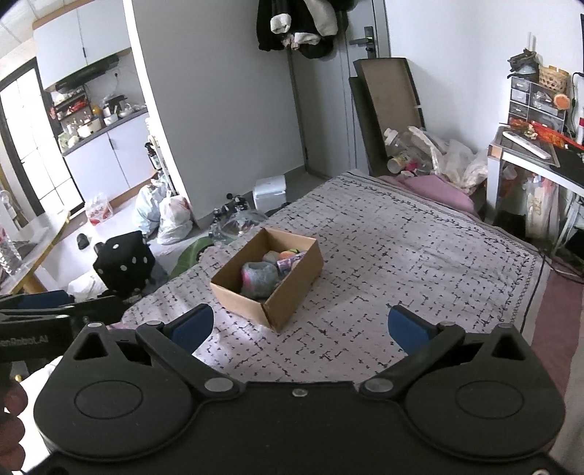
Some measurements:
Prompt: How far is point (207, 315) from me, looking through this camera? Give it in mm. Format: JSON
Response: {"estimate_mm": 120}

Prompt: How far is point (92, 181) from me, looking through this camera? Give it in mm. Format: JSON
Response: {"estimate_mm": 1921}

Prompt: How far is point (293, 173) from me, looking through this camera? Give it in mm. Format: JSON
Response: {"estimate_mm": 1908}

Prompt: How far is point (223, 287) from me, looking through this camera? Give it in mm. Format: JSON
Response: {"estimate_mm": 550}

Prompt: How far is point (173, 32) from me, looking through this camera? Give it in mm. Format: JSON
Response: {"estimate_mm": 964}

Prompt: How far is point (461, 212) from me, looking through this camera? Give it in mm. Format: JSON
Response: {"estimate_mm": 674}

